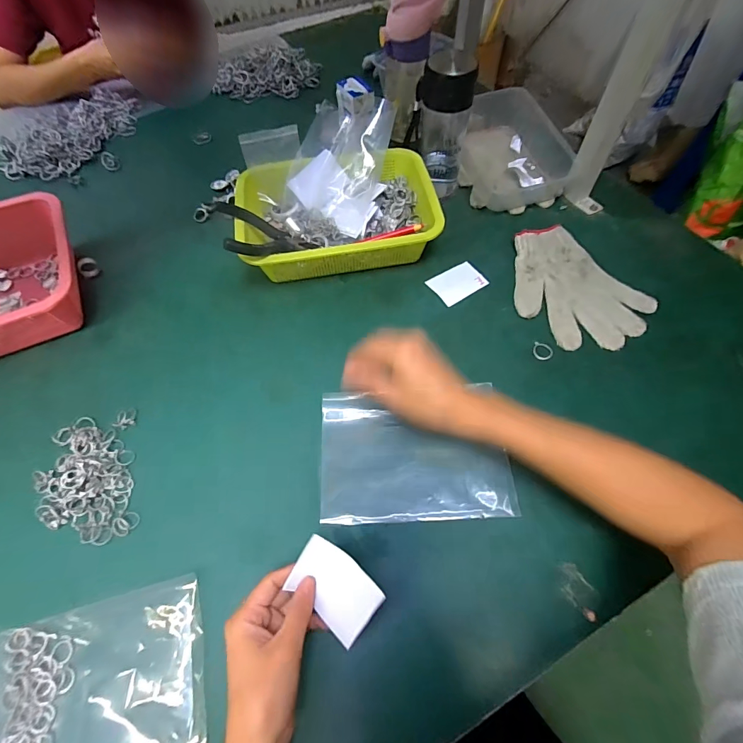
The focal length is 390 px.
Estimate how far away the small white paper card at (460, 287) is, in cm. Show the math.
Edge pixels: (436, 295), (477, 271)
Actual span ≈ 6.7 cm
Apparent span = √((477 − 436)² + (295 − 271)²) = 48 px
Depth = focal length × actual span / apparent span = 390 × 6.7 / 48 = 54.4 cm
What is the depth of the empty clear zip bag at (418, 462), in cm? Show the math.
Edge pixels: (320, 463), (510, 464)
Actual span ≈ 20.6 cm
Apparent span = √((510 − 320)² + (464 − 463)²) = 190 px
Depth = focal length × actual span / apparent span = 390 × 20.6 / 190 = 42.3 cm
